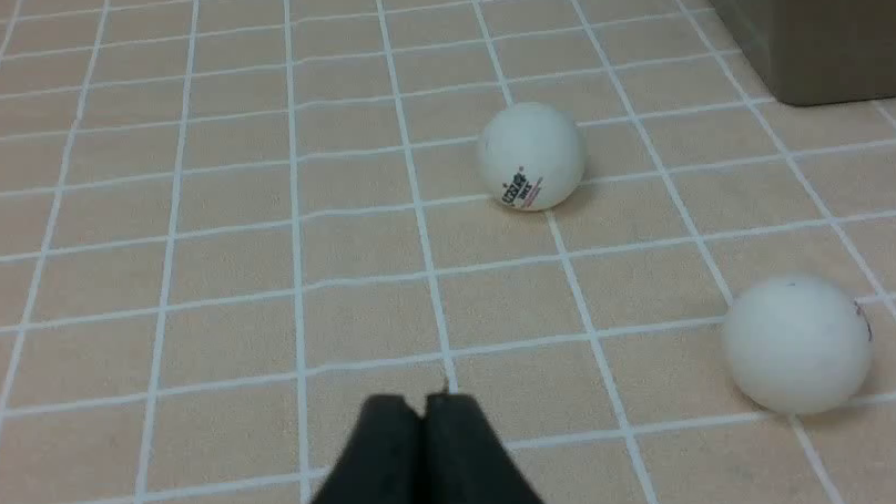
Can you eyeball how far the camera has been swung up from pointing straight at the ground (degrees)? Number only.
49
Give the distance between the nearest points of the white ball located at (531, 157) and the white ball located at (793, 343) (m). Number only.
0.082
